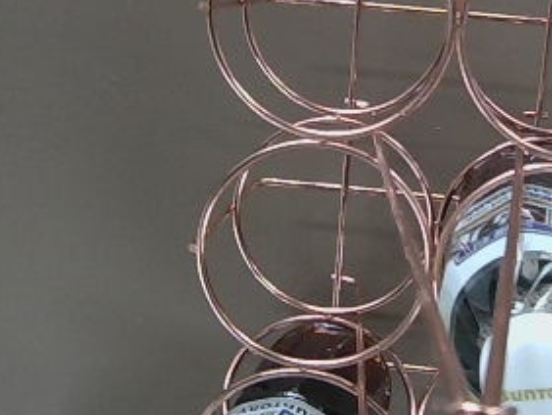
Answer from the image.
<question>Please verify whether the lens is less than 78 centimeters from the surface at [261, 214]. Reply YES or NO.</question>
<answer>YES</answer>
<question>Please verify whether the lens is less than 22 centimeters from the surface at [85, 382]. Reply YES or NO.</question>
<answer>NO</answer>
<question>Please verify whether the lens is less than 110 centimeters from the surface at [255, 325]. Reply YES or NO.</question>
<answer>YES</answer>
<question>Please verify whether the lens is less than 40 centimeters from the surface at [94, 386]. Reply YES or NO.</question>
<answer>NO</answer>
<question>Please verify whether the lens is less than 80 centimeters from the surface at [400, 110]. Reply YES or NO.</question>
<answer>YES</answer>
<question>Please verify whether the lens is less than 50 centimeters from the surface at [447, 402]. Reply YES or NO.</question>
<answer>YES</answer>
